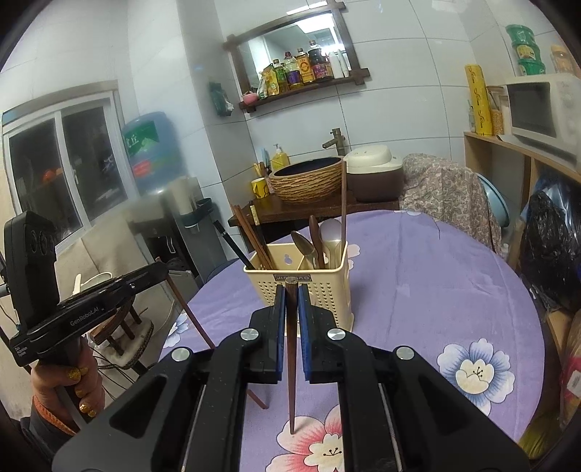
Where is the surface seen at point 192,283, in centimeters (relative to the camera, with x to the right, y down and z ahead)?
(-52.1, 26.0, 108.0)

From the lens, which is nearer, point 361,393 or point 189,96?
point 361,393

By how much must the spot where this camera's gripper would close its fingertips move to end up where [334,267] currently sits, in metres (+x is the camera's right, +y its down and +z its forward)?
(0.062, 0.012, 0.196)

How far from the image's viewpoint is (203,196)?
1138mm

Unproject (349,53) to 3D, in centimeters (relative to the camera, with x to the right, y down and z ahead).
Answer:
(30.8, -95.7, 86.5)

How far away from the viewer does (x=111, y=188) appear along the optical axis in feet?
3.13

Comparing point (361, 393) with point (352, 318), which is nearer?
point (361, 393)

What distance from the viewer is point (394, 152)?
3.571ft

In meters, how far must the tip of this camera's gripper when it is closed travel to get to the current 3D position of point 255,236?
0.23

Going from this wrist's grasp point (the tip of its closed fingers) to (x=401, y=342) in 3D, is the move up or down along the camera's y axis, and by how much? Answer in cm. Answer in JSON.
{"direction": "down", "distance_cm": 13.4}

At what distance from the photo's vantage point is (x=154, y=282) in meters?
0.17

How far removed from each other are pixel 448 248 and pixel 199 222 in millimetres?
1069

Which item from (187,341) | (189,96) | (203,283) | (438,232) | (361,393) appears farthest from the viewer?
(203,283)

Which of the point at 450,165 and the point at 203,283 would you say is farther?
the point at 203,283

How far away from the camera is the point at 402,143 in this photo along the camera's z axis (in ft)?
3.44

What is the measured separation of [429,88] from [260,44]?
100.6 cm

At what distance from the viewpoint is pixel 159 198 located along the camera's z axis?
871mm

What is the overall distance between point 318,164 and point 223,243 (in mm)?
698

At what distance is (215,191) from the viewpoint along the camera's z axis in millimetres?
1102

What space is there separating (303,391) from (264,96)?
129.6cm

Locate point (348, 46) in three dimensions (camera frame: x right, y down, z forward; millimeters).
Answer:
(303, -1000, 843)

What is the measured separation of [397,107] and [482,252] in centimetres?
94.1

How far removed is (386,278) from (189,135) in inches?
42.73

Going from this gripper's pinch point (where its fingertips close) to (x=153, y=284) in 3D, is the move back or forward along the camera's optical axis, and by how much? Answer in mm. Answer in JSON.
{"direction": "forward", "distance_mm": 37}

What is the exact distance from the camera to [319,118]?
113.4 centimetres

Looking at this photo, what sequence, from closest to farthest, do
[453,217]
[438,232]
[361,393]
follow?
[361,393] → [438,232] → [453,217]

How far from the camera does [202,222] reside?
1121 millimetres
